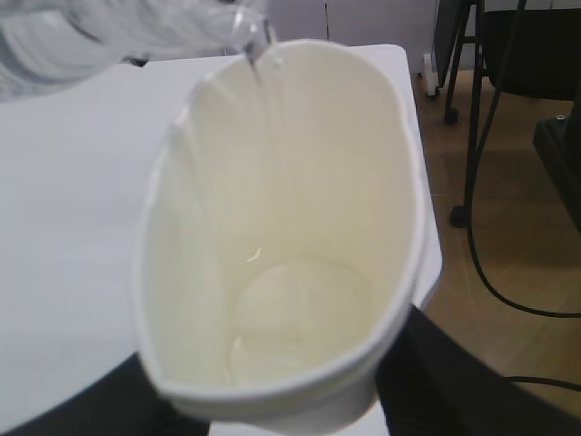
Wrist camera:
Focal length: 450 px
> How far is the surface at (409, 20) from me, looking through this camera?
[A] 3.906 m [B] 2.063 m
[B] 2.063 m
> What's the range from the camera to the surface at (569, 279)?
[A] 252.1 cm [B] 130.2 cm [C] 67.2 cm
[B] 130.2 cm
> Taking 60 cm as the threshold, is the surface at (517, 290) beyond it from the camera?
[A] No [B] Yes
[B] Yes
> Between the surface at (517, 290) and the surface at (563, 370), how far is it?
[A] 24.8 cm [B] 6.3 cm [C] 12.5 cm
[A] 24.8 cm
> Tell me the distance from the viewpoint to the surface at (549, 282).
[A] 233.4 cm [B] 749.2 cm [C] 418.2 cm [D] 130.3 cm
[D] 130.3 cm
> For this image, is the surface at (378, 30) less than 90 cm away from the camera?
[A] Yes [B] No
[B] No
